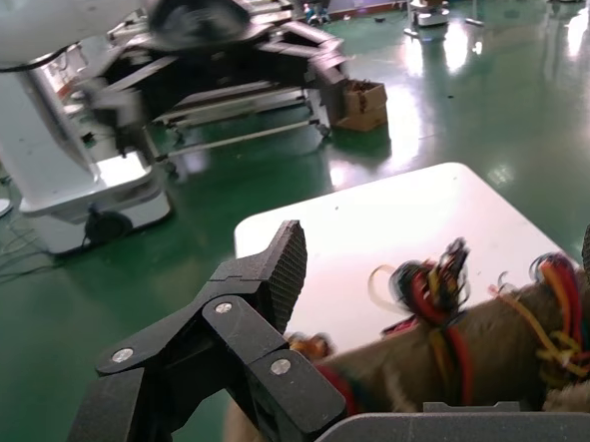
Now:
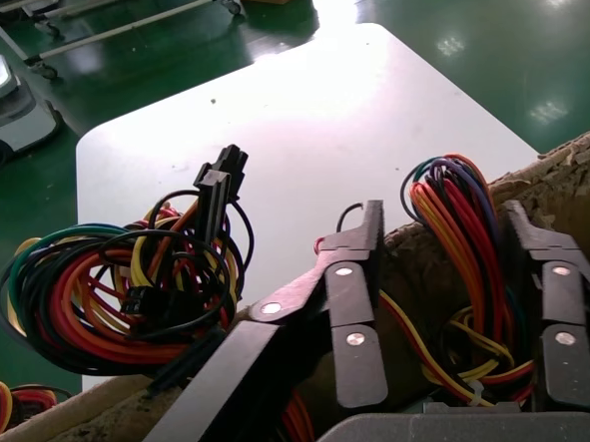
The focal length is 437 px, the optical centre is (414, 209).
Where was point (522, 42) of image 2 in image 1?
[571, 182]
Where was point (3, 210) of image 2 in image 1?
[114, 275]
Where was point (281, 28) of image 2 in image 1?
[360, 150]
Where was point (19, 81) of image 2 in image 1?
[153, 173]
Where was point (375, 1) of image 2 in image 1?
[443, 136]
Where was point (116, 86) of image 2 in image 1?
[219, 184]
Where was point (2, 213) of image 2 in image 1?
[112, 277]
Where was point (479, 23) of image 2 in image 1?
[533, 162]
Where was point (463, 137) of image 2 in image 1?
[529, 255]
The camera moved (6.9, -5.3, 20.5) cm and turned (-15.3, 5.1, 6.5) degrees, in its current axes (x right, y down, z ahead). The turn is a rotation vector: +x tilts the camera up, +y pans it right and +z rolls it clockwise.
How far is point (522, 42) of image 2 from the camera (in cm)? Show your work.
Match in image 1: (571, 182)
Lens distortion: small
Corrected for the turn = (571, 182) rotated by (15.3, -5.1, -6.5) degrees = (525, 46)
Shift in y = 46 - 42 = 4 px, too small to triangulate
Depth by eye ~ 207.3 cm
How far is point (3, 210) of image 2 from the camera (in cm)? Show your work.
Match in image 1: (114, 275)
Lens distortion: small
Corrected for the turn = (114, 275) rotated by (15.3, -5.1, -6.5) degrees = (62, 196)
Shift in x = 62 - 3 = 59 px
Pixels from centre = 62 - 414 = -352 px
Depth = (focal length * move right - pixels from centre * move ahead) / shift = (437 * 6.9 - (-352) * 20.5) / 59 = (3015.3 - (-7216)) / 59 = 10231.3 / 59 = 173.4 cm
